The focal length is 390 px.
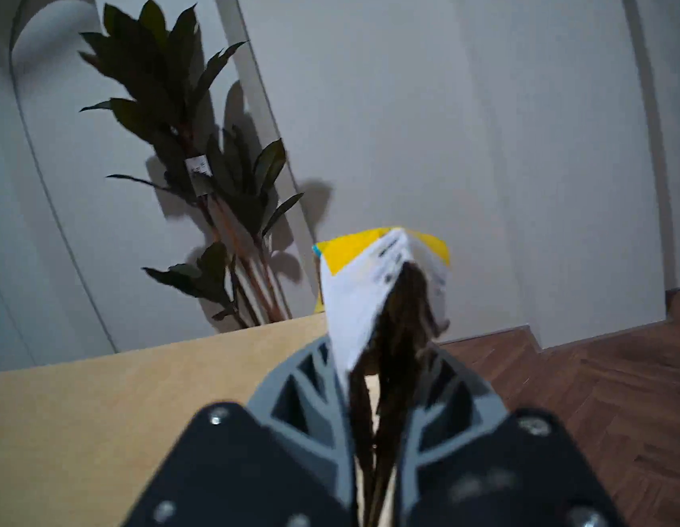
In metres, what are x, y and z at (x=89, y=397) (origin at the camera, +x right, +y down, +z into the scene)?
(-0.291, 0.157, 0.440)

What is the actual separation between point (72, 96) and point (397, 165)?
1.536 metres

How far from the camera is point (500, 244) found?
1502 mm

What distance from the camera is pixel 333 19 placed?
4.442 ft

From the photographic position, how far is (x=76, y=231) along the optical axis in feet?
6.285

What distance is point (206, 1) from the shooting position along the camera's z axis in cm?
124.0

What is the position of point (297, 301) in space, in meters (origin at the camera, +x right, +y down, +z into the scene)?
(-0.171, 0.154, 1.562)

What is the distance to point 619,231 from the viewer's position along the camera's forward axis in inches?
47.44

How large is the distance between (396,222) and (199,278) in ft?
2.517

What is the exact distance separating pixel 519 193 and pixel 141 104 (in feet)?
4.041

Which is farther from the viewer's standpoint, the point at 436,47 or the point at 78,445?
the point at 436,47

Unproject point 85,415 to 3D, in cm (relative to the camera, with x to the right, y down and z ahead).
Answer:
(-27.3, 16.3, 40.2)

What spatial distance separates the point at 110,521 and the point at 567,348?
149.3cm

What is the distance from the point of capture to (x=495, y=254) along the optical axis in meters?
1.521

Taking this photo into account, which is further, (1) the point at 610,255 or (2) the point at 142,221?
(2) the point at 142,221

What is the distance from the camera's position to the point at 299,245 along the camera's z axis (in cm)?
151.7

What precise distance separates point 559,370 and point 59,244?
2.319m

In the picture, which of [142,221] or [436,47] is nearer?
[436,47]

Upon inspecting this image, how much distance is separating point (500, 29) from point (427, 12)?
31.9 cm

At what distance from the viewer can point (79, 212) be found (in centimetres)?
187.5

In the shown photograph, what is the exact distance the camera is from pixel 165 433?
0.329m

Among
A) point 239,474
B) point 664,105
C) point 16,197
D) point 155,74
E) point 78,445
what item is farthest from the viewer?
point 16,197

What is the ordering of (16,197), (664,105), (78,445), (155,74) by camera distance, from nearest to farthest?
(78,445)
(155,74)
(664,105)
(16,197)
